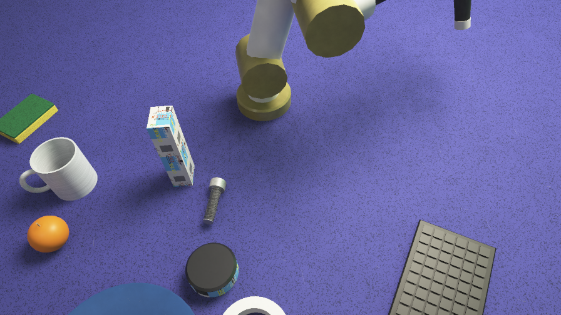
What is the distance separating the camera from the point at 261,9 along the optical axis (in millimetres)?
727

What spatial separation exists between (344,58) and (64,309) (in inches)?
31.31

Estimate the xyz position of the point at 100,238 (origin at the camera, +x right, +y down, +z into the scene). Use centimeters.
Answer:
(-33.0, 14.9, 74.4)

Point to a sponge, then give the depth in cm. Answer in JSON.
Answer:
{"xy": [26, 118], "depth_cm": 90.2}

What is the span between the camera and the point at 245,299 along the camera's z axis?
64.1 centimetres

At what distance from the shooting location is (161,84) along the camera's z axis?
0.99 m

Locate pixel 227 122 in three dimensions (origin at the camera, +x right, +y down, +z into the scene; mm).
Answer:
(-118, -79, 903)

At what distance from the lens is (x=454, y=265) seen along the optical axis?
0.67 m

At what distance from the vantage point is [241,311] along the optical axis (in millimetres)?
631

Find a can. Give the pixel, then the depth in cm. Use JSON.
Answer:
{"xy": [211, 269], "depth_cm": 66.2}

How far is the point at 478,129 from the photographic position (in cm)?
85.9

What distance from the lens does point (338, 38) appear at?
2.043 feet

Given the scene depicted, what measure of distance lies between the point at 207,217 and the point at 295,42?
21.73 inches

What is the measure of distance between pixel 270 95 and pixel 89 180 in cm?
39.8

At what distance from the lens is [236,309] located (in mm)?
633

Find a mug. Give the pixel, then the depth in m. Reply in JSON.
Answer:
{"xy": [63, 179], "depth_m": 0.743}

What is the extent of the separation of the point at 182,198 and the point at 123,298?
20.7cm

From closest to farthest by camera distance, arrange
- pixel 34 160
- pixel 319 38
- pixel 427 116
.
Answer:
1. pixel 319 38
2. pixel 34 160
3. pixel 427 116

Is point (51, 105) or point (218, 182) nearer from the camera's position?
point (218, 182)

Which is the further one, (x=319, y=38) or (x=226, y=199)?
(x=226, y=199)

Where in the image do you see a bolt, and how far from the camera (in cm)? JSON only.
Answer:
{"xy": [213, 199], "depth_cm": 75.4}
